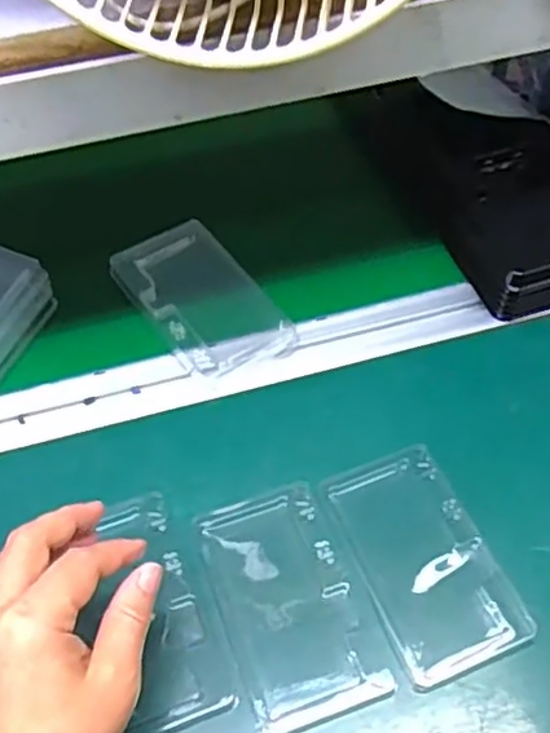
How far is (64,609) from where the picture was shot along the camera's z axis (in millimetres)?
324

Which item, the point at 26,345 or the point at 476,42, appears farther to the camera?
the point at 26,345

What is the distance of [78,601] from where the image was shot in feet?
1.085

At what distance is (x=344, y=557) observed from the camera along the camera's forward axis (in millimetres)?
438

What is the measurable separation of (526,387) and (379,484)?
11.8cm

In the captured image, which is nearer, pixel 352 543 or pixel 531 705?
pixel 531 705

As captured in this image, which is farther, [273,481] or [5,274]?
[5,274]

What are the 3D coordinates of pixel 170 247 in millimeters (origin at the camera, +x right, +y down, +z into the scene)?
(-74, -83, 568)

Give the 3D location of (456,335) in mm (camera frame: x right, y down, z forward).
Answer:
(122, -20, 541)

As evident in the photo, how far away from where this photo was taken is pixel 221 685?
404 mm

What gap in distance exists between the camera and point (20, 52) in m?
0.342

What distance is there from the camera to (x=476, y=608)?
42.6 centimetres

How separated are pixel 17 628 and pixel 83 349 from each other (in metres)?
0.256

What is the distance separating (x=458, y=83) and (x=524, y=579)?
36.0 centimetres

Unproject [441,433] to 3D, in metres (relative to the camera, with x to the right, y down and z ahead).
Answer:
(0.102, 0.041, 0.483)

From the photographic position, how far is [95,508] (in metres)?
0.388

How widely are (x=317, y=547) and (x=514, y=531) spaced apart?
0.115 meters

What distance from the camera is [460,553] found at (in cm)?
44.0

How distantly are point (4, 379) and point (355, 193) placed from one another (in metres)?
0.326

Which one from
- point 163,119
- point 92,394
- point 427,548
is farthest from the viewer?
point 92,394

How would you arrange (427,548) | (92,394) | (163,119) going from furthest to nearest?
(92,394) > (427,548) > (163,119)

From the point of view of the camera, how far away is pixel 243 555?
1.439 feet
